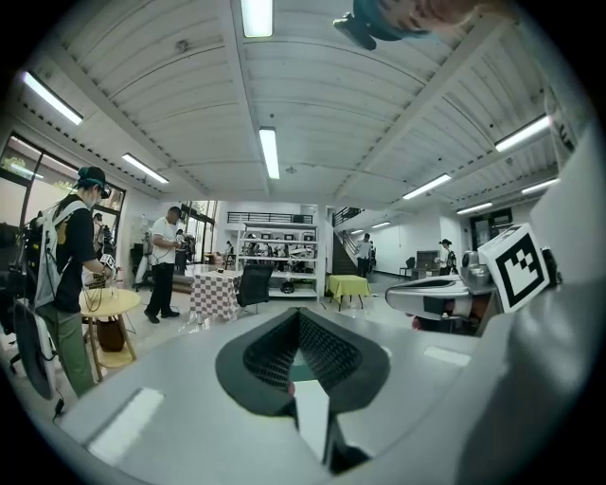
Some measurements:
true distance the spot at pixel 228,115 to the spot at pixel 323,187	2.73 m
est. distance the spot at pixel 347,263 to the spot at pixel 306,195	3.65 m
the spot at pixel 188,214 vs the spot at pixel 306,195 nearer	the spot at pixel 306,195
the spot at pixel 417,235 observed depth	4.24 m
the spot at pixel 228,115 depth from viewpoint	1.45 m
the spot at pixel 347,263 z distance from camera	6.07 m
